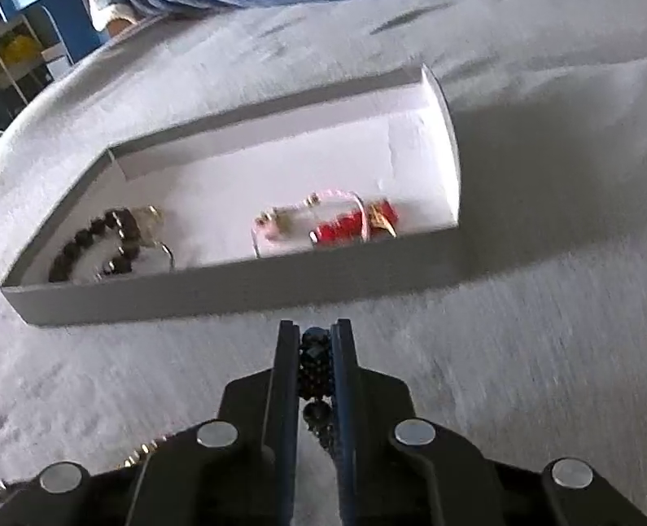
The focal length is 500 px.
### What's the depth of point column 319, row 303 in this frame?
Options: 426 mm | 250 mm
250 mm

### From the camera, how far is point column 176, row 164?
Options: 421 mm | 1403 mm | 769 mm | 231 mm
421 mm

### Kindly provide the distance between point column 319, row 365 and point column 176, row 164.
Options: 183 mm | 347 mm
347 mm

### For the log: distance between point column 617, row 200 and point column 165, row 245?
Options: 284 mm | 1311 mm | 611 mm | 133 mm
284 mm

